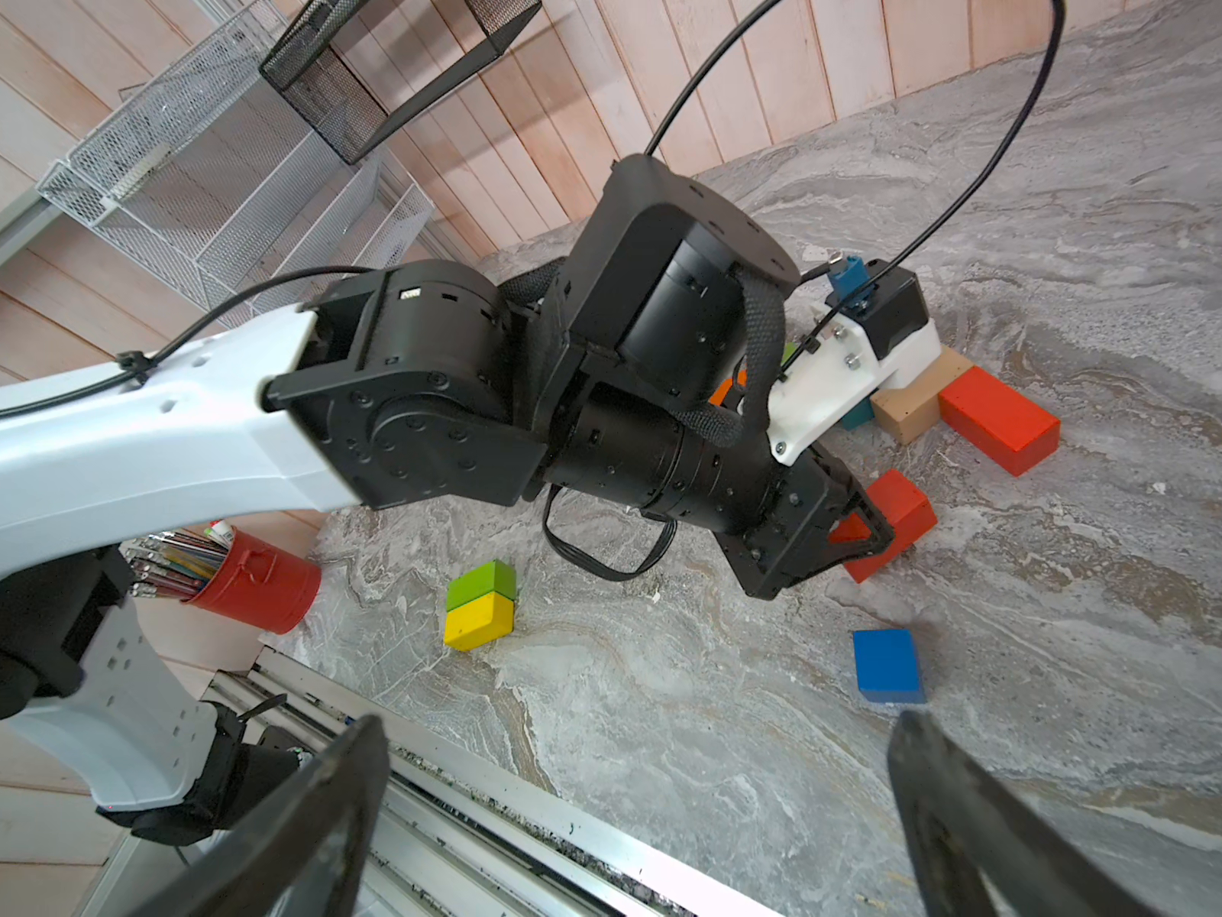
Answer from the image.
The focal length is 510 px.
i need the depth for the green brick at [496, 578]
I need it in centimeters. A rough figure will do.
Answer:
Approximately 48 centimeters.
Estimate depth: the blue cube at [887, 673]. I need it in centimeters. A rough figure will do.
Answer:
That's 28 centimeters.
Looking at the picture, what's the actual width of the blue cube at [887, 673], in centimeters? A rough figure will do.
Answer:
roughly 3 centimeters
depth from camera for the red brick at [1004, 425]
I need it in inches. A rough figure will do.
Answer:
It's 12 inches away.
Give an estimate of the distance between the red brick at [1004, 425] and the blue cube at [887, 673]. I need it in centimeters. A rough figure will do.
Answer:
Straight line: 16 centimeters.
